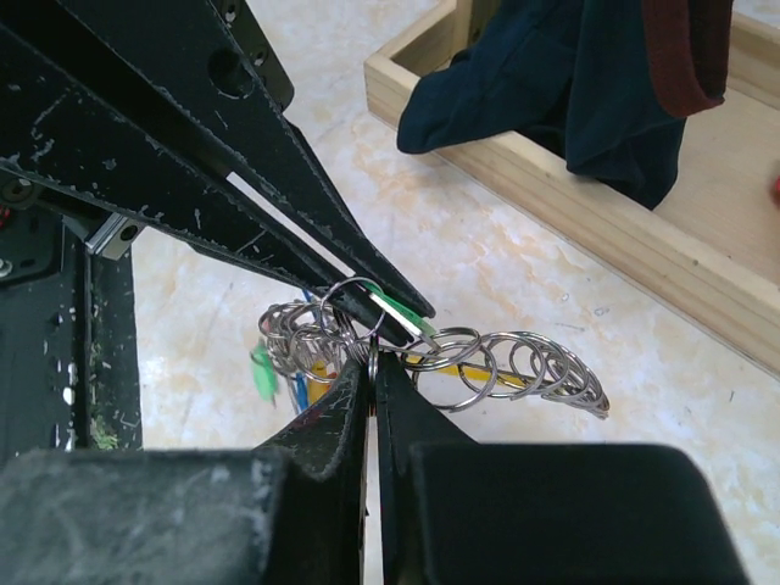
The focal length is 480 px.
How far away from the viewer does the green tag at (261, 372) sit in cm? Just the number.
Answer:
31.2
Sideways adjustment for the green tag at (261, 372) in cm? Just the number. Use signs: + is left.
Answer:
8.0
